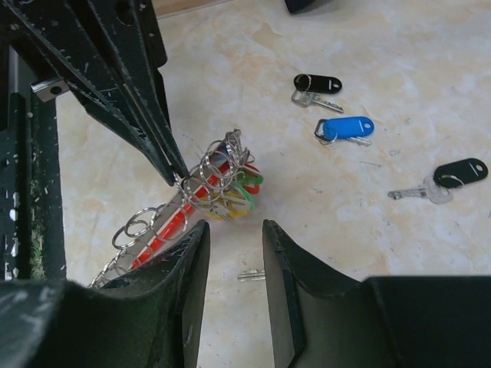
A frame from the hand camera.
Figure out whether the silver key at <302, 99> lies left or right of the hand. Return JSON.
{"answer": "right"}

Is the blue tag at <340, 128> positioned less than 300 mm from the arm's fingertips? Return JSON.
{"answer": true}

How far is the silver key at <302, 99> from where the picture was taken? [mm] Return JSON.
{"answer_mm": 301}

